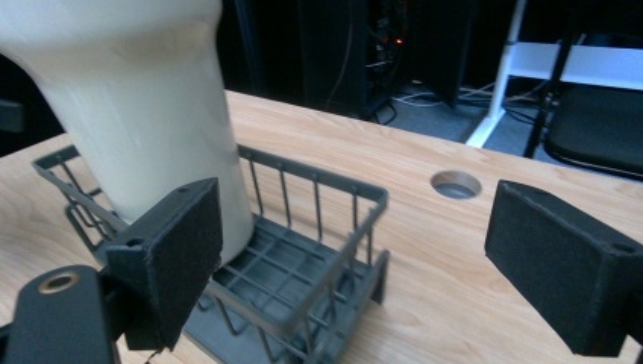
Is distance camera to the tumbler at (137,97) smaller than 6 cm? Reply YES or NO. NO
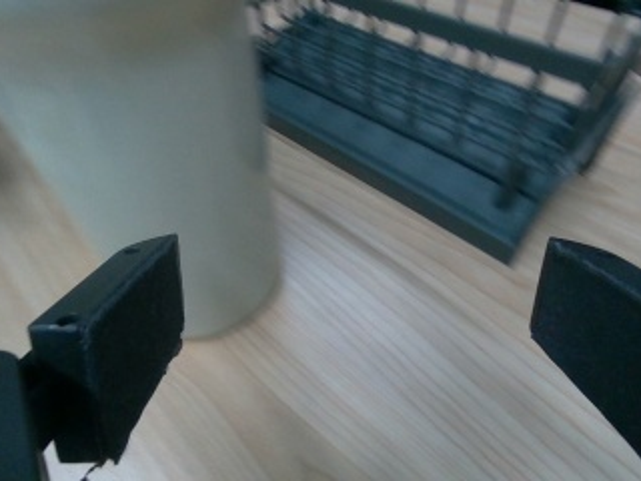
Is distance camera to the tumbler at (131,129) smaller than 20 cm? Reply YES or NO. YES
